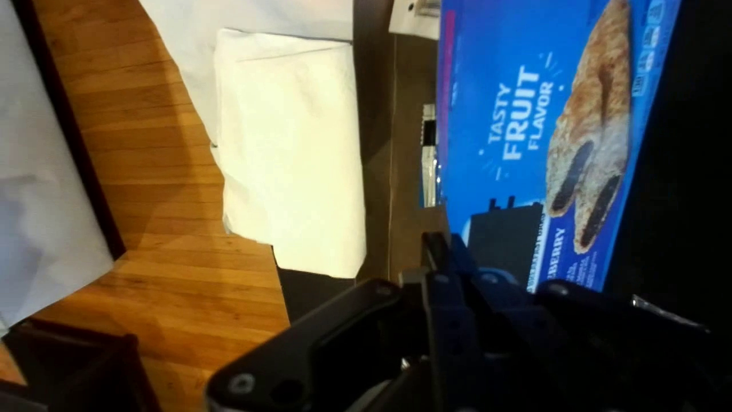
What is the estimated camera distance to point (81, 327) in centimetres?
208.9

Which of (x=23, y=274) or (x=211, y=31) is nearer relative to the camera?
(x=211, y=31)

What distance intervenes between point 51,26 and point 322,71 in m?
1.590

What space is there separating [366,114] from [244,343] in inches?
64.29

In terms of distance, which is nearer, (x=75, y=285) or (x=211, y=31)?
(x=211, y=31)

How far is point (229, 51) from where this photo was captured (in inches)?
11.90

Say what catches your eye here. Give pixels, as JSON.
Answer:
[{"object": "blue fruit-flavor pastry box", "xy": [492, 131]}]

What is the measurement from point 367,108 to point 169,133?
1.335 metres

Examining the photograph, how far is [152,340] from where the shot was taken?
1921 millimetres

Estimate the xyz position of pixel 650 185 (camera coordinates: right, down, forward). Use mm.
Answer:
(184, -15, 275)

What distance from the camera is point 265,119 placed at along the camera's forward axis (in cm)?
30.8

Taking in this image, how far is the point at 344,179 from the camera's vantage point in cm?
30.3

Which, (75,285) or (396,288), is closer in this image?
(396,288)

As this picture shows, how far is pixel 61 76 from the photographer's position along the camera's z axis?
57.93 inches

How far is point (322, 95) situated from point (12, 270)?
1501 millimetres

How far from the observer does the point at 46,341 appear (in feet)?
6.825

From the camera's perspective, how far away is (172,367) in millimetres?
1949

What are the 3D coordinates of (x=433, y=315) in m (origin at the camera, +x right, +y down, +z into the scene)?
(0.015, 0.026, 0.101)
